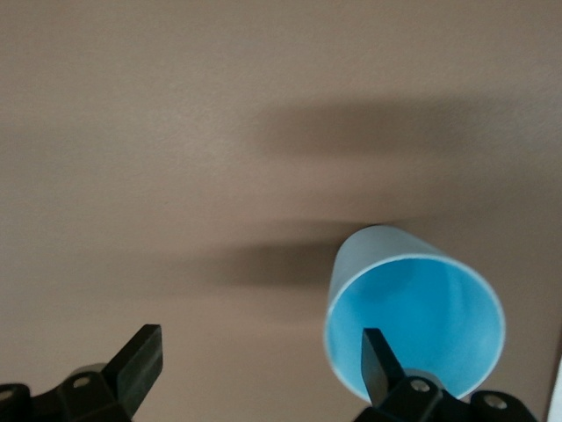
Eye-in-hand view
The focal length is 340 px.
Q: Determine the lateral and vertical displacement of the end effector required to align it with the blue cup at x=437, y=312 in the end effector's frame. Answer in centimeters.
A: 9.9 cm right; 0.3 cm up
Q: What is the remaining forward travel for the fingers to reach the blue cup at x=437, y=312 in centimeters?
A: Roughly 3.2 cm
